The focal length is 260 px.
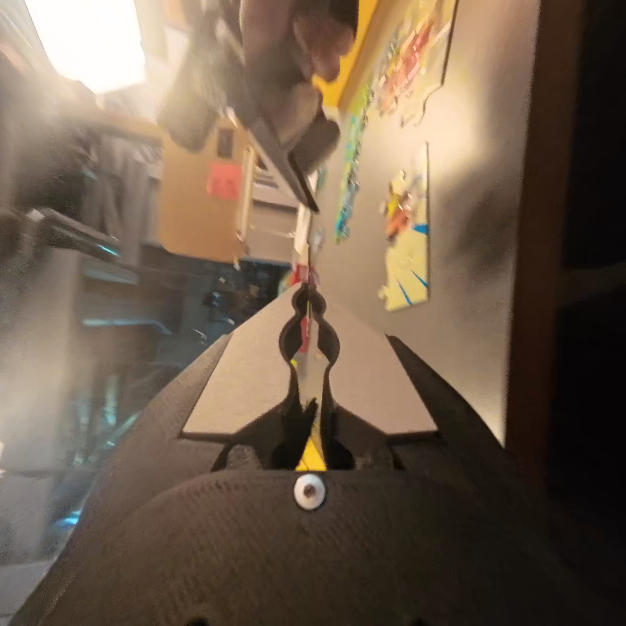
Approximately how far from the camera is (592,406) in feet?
0.378

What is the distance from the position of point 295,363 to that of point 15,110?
3528 millimetres

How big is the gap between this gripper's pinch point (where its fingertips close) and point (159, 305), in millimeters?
5133

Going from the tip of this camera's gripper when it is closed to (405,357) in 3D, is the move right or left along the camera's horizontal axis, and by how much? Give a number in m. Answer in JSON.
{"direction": "right", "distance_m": 0.030}

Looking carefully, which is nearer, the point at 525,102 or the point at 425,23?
the point at 525,102

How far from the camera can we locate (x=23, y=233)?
2254mm

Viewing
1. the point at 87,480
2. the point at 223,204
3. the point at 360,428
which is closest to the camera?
the point at 360,428

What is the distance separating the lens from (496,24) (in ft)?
0.537

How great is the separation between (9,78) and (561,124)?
384.3 centimetres

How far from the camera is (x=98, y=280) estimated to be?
3510 mm

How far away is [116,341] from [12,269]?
2198 mm

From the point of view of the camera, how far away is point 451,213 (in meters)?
0.183

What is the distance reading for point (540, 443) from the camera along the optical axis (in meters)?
0.128

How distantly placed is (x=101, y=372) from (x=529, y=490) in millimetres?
4873

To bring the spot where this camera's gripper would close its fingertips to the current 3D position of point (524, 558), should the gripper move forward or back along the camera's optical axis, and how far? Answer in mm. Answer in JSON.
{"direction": "back", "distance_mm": 110}

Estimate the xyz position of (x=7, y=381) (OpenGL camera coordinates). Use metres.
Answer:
(-2.730, -0.611, -2.351)

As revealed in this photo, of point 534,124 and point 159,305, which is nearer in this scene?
point 534,124

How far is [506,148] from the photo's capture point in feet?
0.481

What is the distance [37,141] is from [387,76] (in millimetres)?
3680

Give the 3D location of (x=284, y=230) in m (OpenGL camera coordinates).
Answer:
(-0.480, 1.395, -4.415)

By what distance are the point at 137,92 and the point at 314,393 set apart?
4.784 m

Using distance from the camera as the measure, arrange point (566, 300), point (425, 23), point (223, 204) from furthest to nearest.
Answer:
point (223, 204) > point (425, 23) > point (566, 300)

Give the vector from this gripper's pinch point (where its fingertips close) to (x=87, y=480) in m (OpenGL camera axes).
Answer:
(-3.100, -2.314, -3.454)

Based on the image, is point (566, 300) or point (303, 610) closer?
point (303, 610)

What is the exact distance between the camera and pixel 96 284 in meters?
3.483

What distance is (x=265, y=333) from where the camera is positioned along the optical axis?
9.7cm

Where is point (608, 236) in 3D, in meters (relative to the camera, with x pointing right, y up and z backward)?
(0.132, 0.034, -0.117)
